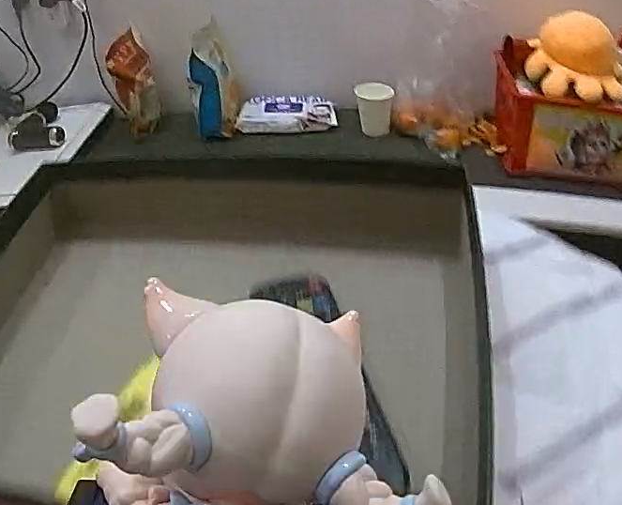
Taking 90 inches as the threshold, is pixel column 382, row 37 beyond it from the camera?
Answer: No.
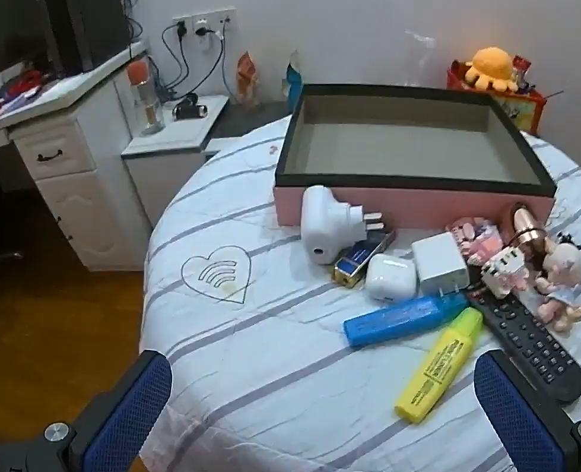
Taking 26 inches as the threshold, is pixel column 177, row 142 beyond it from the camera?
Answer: Yes.
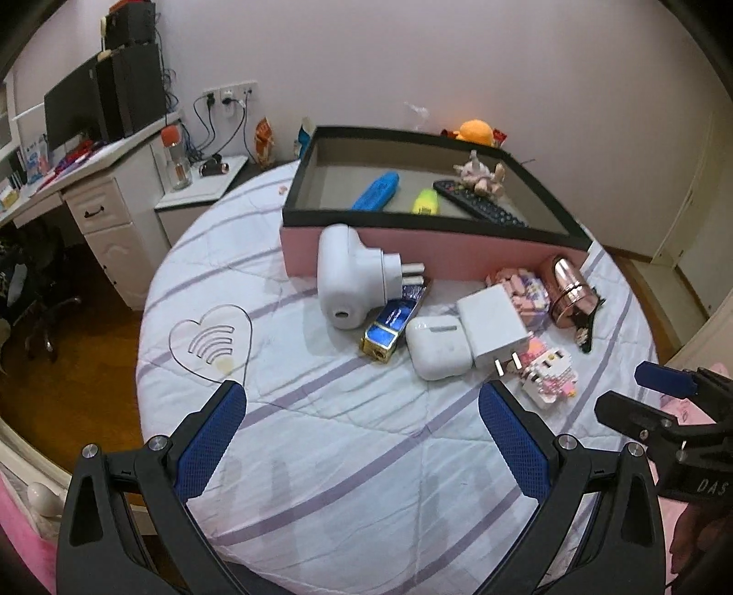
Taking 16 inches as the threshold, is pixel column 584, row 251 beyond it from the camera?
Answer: No.
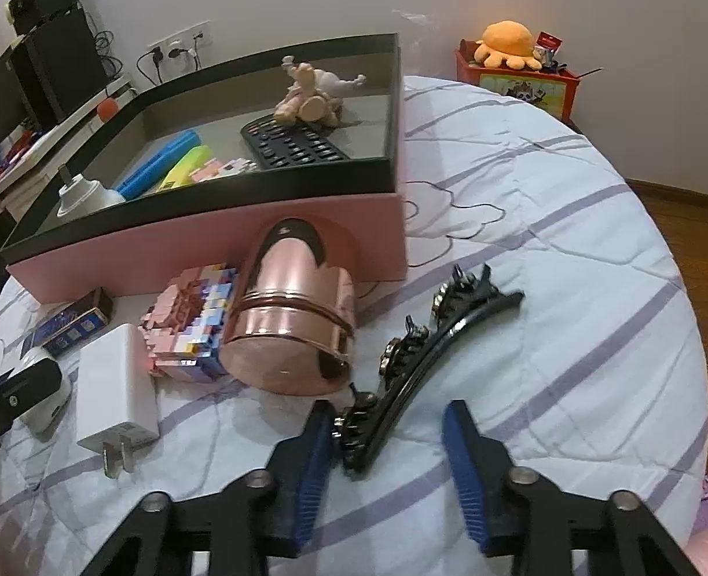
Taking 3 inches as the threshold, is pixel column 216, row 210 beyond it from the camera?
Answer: Yes.
